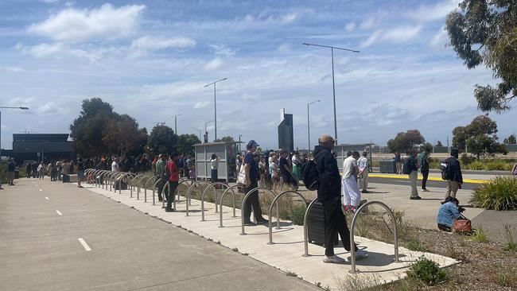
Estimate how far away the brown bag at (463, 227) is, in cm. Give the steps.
Edges: (452, 227), (471, 227)
Real span: about 36.1 cm
Apparent span = 471 - 452 = 19 px
Focal length: about 480 px
Distance from the camera = focal length * real span / apparent span = 480 * 36.1 / 19 = 912.0 cm
